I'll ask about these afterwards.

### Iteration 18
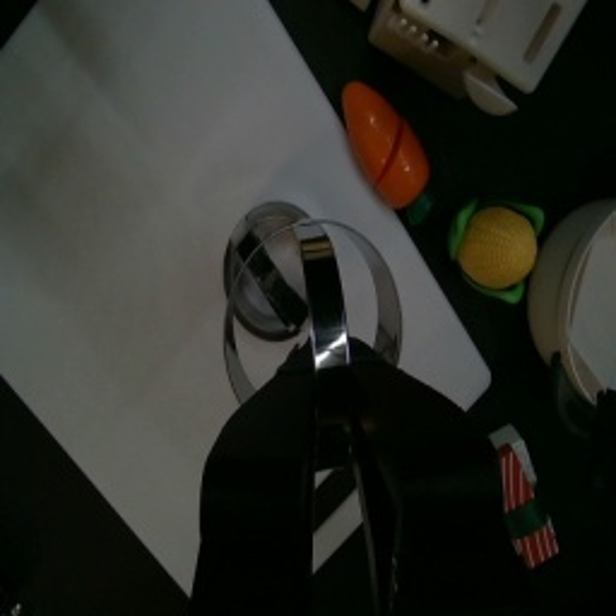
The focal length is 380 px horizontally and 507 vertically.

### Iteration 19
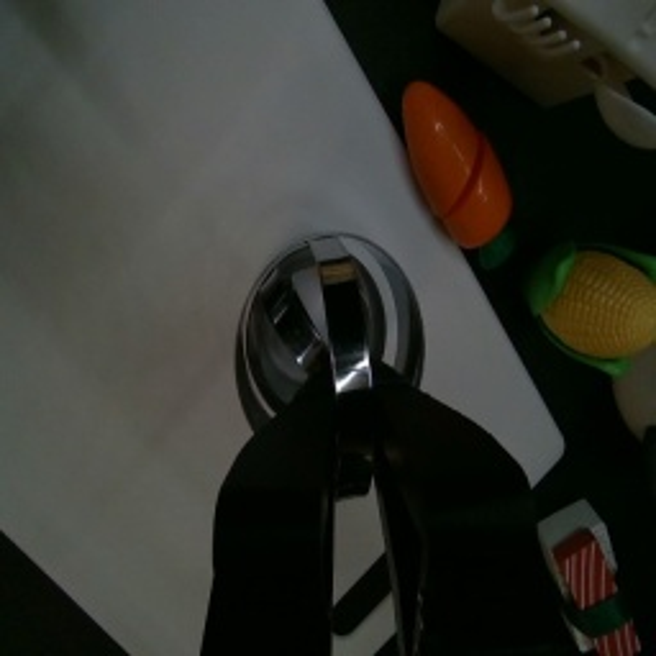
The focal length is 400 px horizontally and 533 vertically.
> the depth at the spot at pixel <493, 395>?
25.3 centimeters
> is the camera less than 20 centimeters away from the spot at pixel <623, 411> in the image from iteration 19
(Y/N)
N
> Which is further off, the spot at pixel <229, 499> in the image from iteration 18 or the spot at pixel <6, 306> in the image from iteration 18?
The spot at pixel <6, 306> in the image from iteration 18
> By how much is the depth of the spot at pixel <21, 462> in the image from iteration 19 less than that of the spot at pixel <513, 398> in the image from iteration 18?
7.5 centimeters
